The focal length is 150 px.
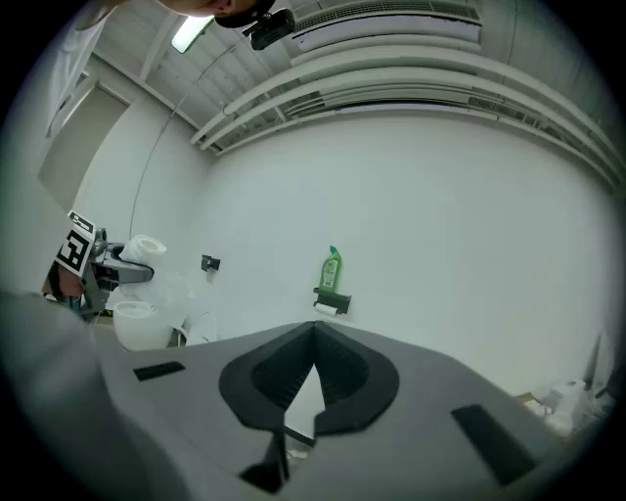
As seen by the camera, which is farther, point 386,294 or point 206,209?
point 206,209

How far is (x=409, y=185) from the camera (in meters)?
0.712

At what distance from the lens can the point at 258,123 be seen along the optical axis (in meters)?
1.645

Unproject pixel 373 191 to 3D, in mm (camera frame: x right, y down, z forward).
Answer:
(339, -326, 791)

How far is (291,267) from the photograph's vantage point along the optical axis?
0.878 meters

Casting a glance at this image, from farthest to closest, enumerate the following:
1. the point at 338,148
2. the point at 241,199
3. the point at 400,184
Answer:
the point at 241,199
the point at 338,148
the point at 400,184

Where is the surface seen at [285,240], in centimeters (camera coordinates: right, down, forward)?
(-19.1, -4.9, 95.1)

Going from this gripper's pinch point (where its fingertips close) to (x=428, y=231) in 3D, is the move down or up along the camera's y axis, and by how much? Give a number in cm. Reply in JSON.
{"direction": "up", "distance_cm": 13.3}

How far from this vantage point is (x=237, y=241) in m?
1.158

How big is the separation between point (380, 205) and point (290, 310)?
774 mm

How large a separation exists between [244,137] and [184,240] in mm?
1754

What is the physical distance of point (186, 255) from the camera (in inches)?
61.59

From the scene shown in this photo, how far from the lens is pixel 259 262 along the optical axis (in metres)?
0.994

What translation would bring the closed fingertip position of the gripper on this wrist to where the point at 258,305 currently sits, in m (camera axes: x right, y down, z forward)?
(-0.362, 0.332, 0.804)

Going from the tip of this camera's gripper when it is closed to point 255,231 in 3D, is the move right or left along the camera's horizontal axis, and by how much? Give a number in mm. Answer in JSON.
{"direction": "left", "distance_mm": 444}

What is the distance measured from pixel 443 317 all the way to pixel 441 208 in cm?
53.0

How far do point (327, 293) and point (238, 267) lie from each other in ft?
2.550

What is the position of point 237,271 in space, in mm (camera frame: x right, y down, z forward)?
(-604, 186, 1072)

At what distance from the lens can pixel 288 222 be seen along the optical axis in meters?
0.976

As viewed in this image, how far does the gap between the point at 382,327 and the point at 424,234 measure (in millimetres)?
489

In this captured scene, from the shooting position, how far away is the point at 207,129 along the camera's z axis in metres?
1.363

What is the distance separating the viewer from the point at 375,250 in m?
0.708

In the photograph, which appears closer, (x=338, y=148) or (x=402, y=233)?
(x=402, y=233)

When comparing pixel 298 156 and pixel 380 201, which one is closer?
pixel 380 201

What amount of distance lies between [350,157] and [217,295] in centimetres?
151.5

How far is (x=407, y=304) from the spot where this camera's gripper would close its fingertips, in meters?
0.676

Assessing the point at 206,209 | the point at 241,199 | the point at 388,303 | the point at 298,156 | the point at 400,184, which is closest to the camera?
the point at 388,303
